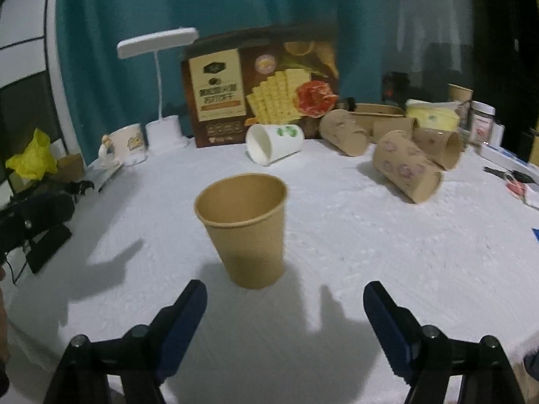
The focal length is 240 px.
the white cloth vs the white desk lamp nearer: The white cloth
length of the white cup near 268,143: 11 cm
